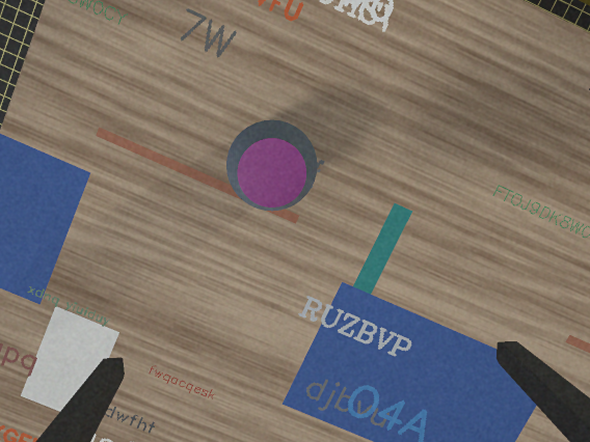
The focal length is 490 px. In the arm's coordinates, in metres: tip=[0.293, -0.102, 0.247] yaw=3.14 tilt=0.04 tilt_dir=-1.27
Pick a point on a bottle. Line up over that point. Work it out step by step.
Bottle: pixel (271, 165)
Spot straight below the gripper: (286, 217)
Error right in the image ≈ -0.008 m
Error up in the image ≈ 0.048 m
Image right, in the arm's axes = (cos(yaw), sin(yaw)) = (cos(3.14), sin(3.14)) = (-1.000, 0.002)
Image up, in the arm's axes = (-sin(yaw), cos(yaw)) = (-0.002, -1.000)
Move = error right · image right + error up · image up = -0.008 · (-1.000, 0.002) + 0.048 · (-0.002, -1.000) = (0.008, -0.048) m
New position = tip + move = (0.293, -0.102) + (0.008, -0.048) = (0.301, -0.150) m
Distance to move = √(0.008² + (-0.048)²) = 0.049 m
Lined up before the move (within 0.02 m)? 0.049 ≥ 0.02, so no
